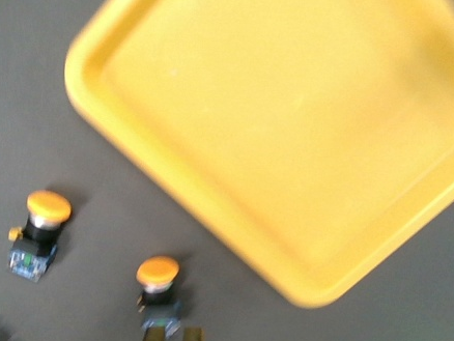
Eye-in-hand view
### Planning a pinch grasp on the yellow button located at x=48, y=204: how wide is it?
I'd say 39 mm.

